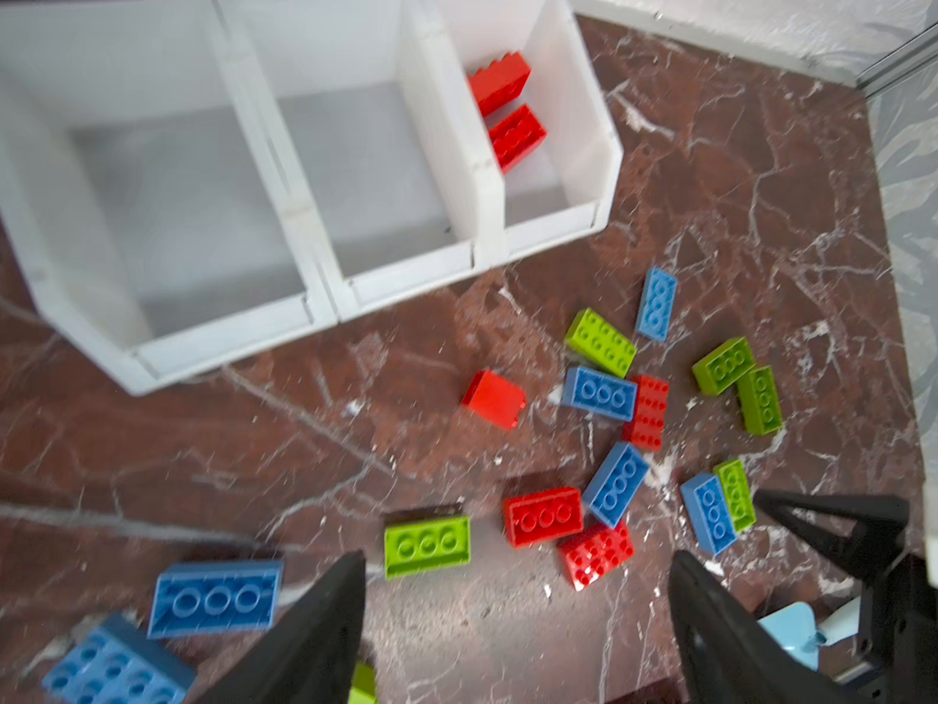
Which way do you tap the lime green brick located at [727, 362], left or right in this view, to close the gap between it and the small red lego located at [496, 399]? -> left
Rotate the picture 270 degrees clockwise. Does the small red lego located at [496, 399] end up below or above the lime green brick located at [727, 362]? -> below
